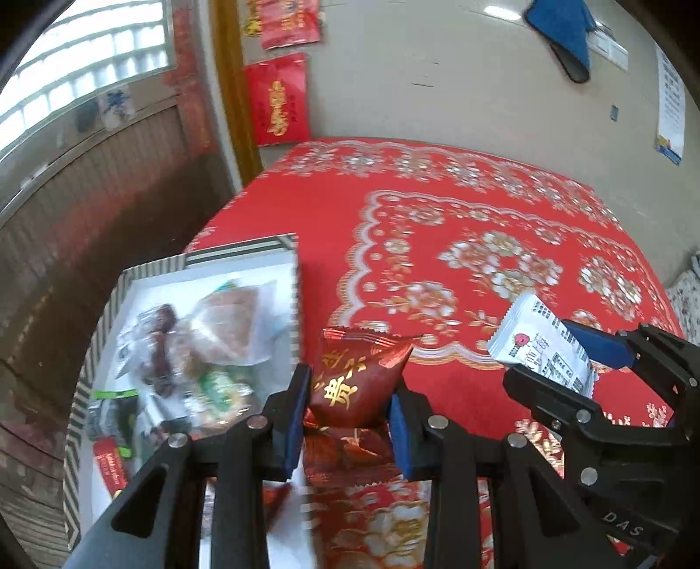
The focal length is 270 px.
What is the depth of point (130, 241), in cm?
39.1
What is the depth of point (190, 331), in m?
0.152
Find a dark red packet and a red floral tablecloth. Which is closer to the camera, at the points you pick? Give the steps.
Dark red packet: at (357, 381), depth ≈ 9.7 cm
Red floral tablecloth: at (481, 228), depth ≈ 31.7 cm
Compare the depths: 9.7 < 31.7
Closer: dark red packet
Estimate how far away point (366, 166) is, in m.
0.450
